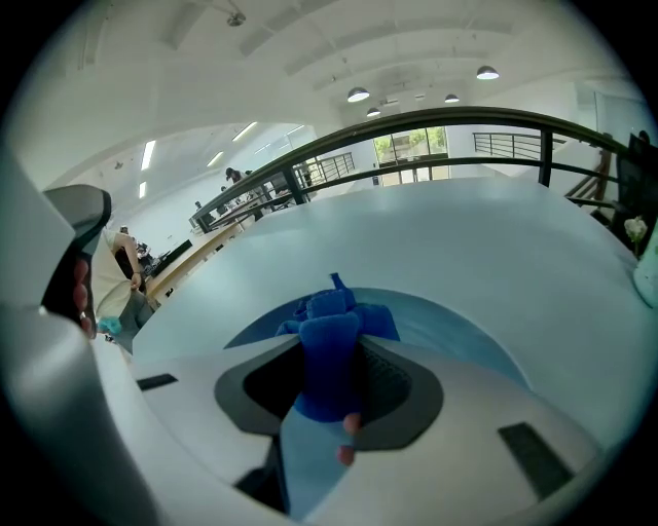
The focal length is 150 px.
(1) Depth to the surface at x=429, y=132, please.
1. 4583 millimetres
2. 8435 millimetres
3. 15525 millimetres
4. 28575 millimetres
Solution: 1
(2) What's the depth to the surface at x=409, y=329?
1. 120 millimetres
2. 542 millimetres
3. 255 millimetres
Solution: 1
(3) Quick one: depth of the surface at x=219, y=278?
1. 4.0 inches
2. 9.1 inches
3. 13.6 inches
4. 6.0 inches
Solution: 3
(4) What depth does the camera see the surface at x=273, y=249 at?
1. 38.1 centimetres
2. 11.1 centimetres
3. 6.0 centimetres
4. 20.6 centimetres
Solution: 1
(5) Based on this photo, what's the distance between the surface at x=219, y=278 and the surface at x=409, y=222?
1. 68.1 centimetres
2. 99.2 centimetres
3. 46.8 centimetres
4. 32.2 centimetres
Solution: 3
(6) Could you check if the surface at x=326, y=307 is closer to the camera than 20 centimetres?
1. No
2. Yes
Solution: 2
